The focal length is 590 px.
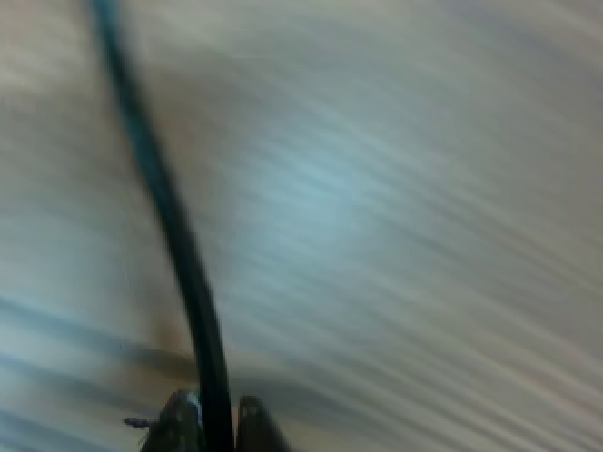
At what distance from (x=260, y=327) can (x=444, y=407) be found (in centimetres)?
4.4

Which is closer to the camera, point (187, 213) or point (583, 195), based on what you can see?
point (187, 213)

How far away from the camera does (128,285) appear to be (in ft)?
0.384

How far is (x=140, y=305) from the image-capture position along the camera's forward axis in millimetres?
118

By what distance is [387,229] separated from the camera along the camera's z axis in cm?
13.0

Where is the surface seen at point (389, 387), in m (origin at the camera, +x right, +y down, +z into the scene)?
(0.018, 0.035, 0.130)

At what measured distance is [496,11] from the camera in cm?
13.5

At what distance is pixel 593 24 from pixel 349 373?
0.096 metres

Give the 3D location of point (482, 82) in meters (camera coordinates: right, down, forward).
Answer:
(0.039, -0.032, 0.134)

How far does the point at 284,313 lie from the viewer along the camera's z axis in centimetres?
12.5

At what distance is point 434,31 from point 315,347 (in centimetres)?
7.3

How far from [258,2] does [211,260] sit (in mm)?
55

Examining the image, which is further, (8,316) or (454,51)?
(454,51)

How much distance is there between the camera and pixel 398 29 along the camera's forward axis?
12.9cm

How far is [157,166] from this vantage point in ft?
0.386

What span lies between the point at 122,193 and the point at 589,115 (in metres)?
0.105

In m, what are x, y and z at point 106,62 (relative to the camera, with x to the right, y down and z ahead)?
(-0.040, -0.033, 0.115)

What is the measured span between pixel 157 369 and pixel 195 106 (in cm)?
5.5

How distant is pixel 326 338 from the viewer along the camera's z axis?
5.00 inches

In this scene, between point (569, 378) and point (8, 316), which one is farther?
point (569, 378)

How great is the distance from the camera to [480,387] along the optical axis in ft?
0.444
